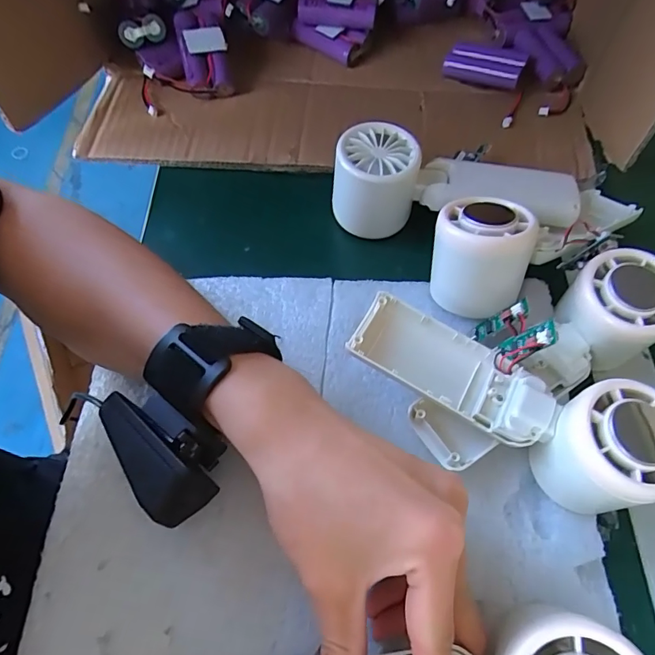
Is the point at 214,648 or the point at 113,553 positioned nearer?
the point at 214,648

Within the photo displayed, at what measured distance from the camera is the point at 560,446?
215 millimetres

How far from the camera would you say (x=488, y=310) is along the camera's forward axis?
272mm

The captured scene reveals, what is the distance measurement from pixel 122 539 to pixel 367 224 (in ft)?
0.79

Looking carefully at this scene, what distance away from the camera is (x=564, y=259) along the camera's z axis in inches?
11.82

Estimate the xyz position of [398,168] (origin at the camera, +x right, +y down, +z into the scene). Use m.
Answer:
(0.046, -0.099, 0.298)

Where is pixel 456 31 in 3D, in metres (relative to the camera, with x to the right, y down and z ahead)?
(0.124, -0.277, 0.452)

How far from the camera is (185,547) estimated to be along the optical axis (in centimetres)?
22.9

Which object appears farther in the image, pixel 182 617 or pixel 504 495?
pixel 504 495

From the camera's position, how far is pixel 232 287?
308mm

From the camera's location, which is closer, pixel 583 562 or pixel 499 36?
pixel 583 562

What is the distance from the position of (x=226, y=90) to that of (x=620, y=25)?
0.31 metres

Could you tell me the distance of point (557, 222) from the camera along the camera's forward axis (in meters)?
0.31

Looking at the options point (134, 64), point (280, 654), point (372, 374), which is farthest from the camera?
point (134, 64)

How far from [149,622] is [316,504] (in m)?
0.11

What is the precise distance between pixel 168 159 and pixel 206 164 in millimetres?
29

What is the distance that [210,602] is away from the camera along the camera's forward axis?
8.53 inches

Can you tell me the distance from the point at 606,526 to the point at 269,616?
18.3cm

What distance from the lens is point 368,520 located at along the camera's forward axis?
0.17 meters

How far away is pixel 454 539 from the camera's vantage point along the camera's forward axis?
16.5cm

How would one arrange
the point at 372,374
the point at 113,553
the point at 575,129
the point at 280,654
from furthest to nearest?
the point at 575,129 → the point at 372,374 → the point at 113,553 → the point at 280,654

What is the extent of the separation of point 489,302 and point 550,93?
0.814 feet

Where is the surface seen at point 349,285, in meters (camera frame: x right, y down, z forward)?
(0.015, -0.027, 0.308)
